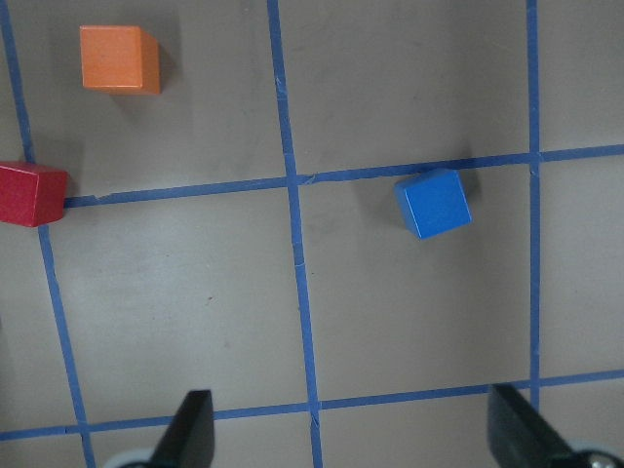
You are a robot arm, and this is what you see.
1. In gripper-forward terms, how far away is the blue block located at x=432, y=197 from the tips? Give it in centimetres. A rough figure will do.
24
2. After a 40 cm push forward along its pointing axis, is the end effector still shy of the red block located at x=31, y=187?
Nope
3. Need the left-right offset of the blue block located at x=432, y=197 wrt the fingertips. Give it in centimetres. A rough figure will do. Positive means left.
-9
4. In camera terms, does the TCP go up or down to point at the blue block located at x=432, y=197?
up
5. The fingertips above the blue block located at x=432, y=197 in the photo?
Nope
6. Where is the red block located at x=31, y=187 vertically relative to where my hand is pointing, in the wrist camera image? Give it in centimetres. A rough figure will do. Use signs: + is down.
-7
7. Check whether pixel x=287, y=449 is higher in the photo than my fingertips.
Nope
